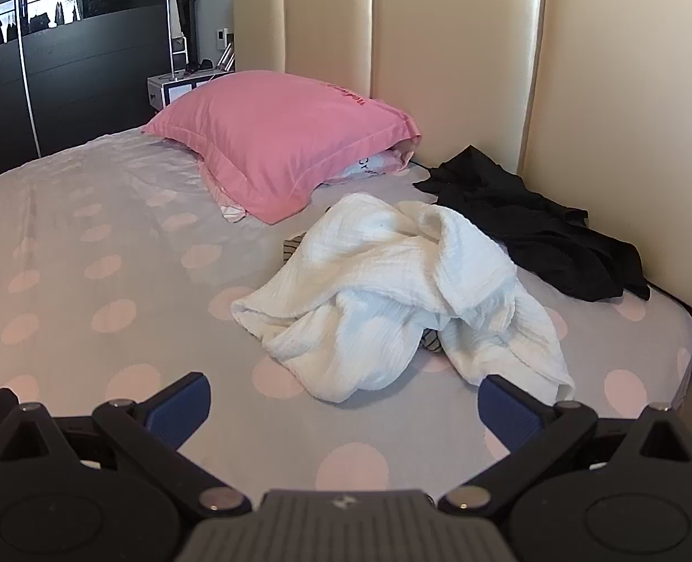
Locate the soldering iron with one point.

I'd need a view that shows the soldering iron, and this one doesn't.

Does this frame include the crumpled white garment?

Yes.

Point to the bed, then give the depth in m.

(72, 291), 0.564 m

